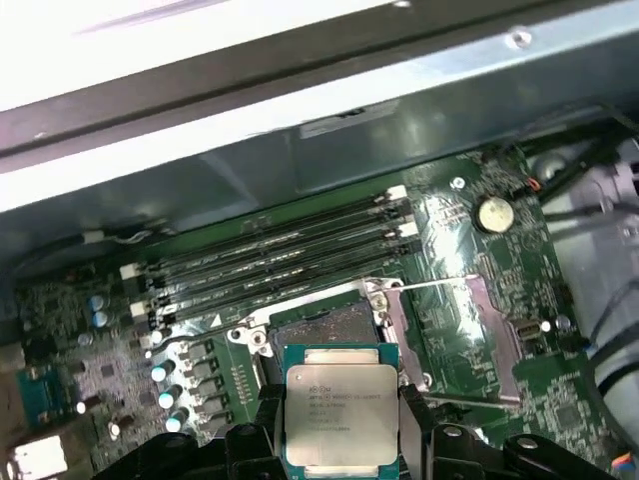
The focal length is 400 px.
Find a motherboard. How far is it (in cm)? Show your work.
Pixel: (429, 259)
Opposite edges: (20, 311), (571, 308)
Size in pixels = sqrt((571 - 20)^2 + (311 - 308)^2) = 551 px
Real size: about 31.2 cm
Depth = focal length * real size / size in pixels = 400 * 31.2 / 551 = 22.6 cm
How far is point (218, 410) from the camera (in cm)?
21.5
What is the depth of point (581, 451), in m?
0.23
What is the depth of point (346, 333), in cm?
22.1
